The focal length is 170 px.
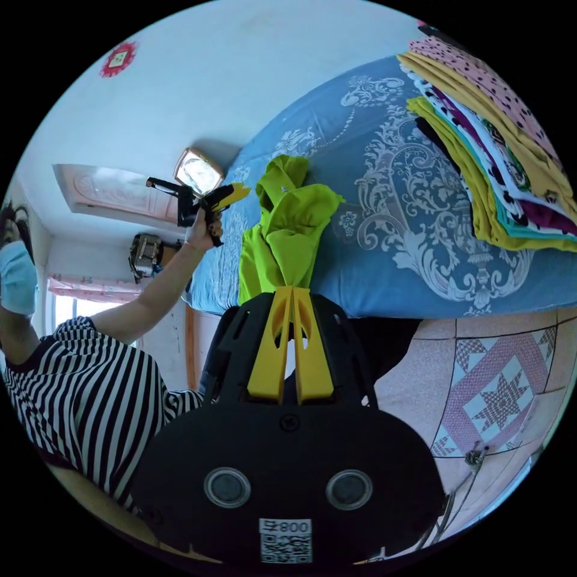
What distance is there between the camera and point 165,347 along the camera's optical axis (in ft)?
7.964

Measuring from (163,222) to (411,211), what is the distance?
2375 mm

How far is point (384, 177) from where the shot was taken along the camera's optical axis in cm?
23.3

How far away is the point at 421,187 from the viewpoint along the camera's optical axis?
18.7cm

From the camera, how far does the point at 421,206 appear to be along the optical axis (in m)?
0.190

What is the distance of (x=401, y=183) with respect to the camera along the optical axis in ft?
0.692

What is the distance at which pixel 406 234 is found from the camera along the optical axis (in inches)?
8.17

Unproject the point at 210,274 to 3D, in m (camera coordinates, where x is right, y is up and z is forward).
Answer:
(-0.387, 0.090, 0.753)

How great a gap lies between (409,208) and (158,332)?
11.141ft

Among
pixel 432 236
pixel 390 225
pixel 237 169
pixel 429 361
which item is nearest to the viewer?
pixel 432 236

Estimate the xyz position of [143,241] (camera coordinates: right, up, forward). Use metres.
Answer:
(-1.896, 0.674, 1.612)

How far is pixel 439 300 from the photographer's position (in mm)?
176

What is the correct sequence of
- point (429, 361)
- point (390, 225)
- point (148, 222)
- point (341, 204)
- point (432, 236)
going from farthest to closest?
1. point (148, 222)
2. point (429, 361)
3. point (341, 204)
4. point (390, 225)
5. point (432, 236)

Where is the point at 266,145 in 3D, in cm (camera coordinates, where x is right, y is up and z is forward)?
(-10.5, 63.3, 54.9)

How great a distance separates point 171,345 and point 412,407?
3.374m

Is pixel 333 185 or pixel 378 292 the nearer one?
pixel 378 292

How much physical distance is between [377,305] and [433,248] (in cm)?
11.9

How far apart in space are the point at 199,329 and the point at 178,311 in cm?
54.5

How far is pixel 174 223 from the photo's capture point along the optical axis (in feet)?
5.578

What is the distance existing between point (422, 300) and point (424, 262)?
52mm

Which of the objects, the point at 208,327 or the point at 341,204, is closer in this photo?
the point at 341,204

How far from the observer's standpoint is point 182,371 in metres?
2.615

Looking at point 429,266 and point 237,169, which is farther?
point 237,169
